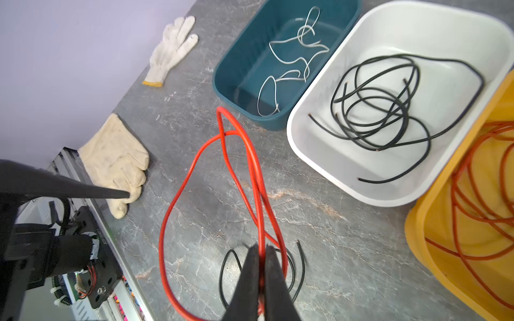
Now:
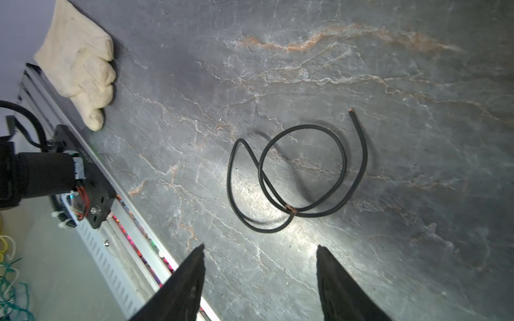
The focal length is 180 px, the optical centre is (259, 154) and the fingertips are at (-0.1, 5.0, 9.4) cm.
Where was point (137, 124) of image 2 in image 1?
[155, 220]
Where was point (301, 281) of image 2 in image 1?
out of view
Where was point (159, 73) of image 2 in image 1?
[180, 187]
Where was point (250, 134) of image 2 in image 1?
[239, 245]
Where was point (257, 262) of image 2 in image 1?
out of view
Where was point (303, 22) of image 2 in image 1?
[274, 182]
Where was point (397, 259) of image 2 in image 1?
out of view
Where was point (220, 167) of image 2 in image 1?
[216, 265]
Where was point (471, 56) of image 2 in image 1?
[351, 224]
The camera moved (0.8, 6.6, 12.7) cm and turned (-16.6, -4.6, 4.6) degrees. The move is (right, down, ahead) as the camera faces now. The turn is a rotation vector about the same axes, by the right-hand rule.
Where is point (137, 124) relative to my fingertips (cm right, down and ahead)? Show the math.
Same point in image 1: (155, 220)
Lens distortion: small, but non-square pixels can throw off triangulation
Estimated depth ≈ 25.4 cm
Right of the camera ≈ -17.3 cm
Down from the camera ≈ -4.0 cm
Offset = (right, down, depth) - fingertips = (-17.3, -4.0, 25.4) - (-0.1, 5.0, 9.4) = (-17.2, -9.0, 16.0) cm
Between the fingers? no
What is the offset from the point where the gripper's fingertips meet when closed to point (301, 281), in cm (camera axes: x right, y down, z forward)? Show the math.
Same point in image 1: out of view, so can't triangulate
Estimated depth ≈ 16.0 cm
Right of the camera ≈ 3.7 cm
Down from the camera ≈ 10.6 cm
Offset = (right, down, depth) - fingertips = (3.7, 10.6, 16.0) - (-0.1, 5.0, 9.4) = (3.8, 5.6, 6.6) cm
Between the fingers? no
